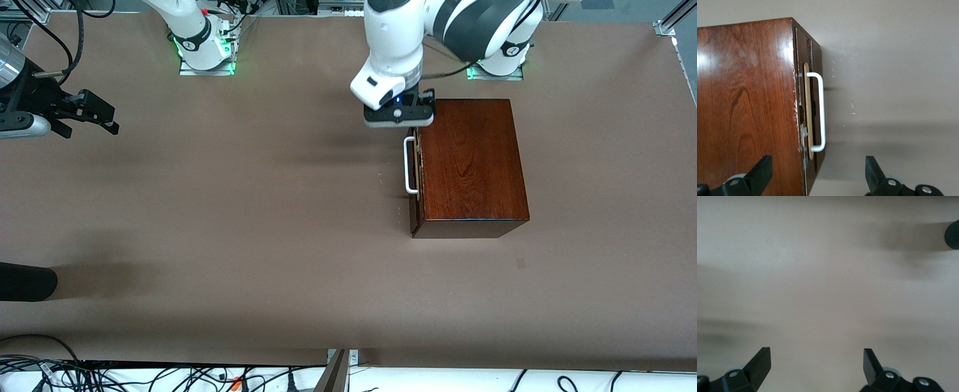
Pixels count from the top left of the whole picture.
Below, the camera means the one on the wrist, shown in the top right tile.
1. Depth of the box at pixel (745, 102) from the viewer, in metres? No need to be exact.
0.29 m
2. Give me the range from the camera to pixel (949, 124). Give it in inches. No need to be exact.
17 in
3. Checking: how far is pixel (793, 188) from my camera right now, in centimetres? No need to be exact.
29 cm
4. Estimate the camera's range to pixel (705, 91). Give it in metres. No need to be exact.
0.30 m
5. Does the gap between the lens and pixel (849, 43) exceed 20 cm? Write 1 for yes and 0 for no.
1
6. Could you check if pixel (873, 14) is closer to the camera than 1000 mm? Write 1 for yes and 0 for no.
1
